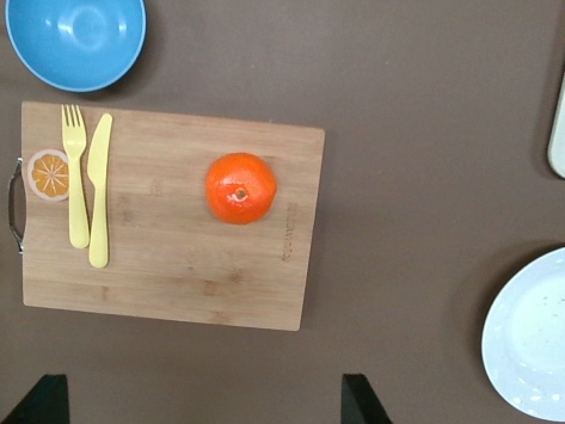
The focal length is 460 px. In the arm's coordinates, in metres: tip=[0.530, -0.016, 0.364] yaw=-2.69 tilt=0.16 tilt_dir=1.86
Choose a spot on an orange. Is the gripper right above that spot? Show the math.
Orange: pixel (240, 183)
Where the gripper would land: (232, 196)
Gap right in the image ~ 0.008 m
Gap up in the image ~ 0.013 m
Image right, in the arm's axes = (cos(yaw), sin(yaw)) = (cos(-2.69), sin(-2.69)) = (-0.900, -0.436)
Image up, in the arm's axes = (-sin(yaw), cos(yaw)) = (0.436, -0.900)
Move = gap right * image right + gap up * image up = 0.008 * (-0.900, -0.436) + 0.013 * (0.436, -0.900) = (-0.002, -0.015) m
Target = tip + move = (0.530, -0.016) + (-0.002, -0.015) = (0.528, -0.031) m
Distance to move = sqrt((-0.002)**2 + (-0.015)**2) = 0.015 m
Lined up (within 0.02 m)? 0.015 < 0.02, so yes
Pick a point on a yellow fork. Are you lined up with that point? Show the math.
Yellow fork: pixel (73, 127)
Where the gripper would land: (232, 196)
Gap right in the image ~ -0.173 m
Gap up in the image ~ 0.068 m
Image right, in the arm's axes = (cos(yaw), sin(yaw)) = (cos(-2.69), sin(-2.69)) = (-0.900, -0.436)
Image up, in the arm's axes = (-sin(yaw), cos(yaw)) = (0.436, -0.900)
Move = gap right * image right + gap up * image up = -0.173 * (-0.900, -0.436) + 0.068 * (0.436, -0.900) = (0.185, 0.014) m
Target = tip + move = (0.530, -0.016) + (0.185, 0.014) = (0.715, -0.002) m
Distance to move = sqrt(0.185**2 + 0.014**2) = 0.186 m
Lined up (within 0.02 m)? 0.186 >= 0.02, so no
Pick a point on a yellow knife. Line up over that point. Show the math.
Yellow knife: pixel (100, 143)
Where the gripper would land: (232, 196)
Gap right in the image ~ -0.145 m
Gap up in the image ~ 0.049 m
Image right, in the arm's axes = (cos(yaw), sin(yaw)) = (cos(-2.69), sin(-2.69)) = (-0.900, -0.436)
Image up, in the arm's axes = (-sin(yaw), cos(yaw)) = (0.436, -0.900)
Move = gap right * image right + gap up * image up = -0.145 * (-0.900, -0.436) + 0.049 * (0.436, -0.900) = (0.152, 0.019) m
Target = tip + move = (0.530, -0.016) + (0.152, 0.019) = (0.682, 0.003) m
Distance to move = sqrt(0.152**2 + 0.019**2) = 0.153 m
Already lined up (within 0.02 m)? 0.153 >= 0.02, so no
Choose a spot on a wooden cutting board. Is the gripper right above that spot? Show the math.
Wooden cutting board: pixel (185, 266)
Where the gripper would land: (232, 196)
Gap right in the image ~ -0.059 m
Gap up in the image ~ -0.094 m
Image right, in the arm's axes = (cos(yaw), sin(yaw)) = (cos(-2.69), sin(-2.69)) = (-0.900, -0.436)
Image up, in the arm's axes = (-sin(yaw), cos(yaw)) = (0.436, -0.900)
Move = gap right * image right + gap up * image up = -0.059 * (-0.900, -0.436) + (-0.094) * (0.436, -0.900) = (0.012, 0.110) m
Target = tip + move = (0.530, -0.016) + (0.012, 0.110) = (0.542, 0.094) m
Distance to move = sqrt(0.012**2 + 0.110**2) = 0.111 m
Lined up (within 0.02 m)? 0.111 >= 0.02, so no
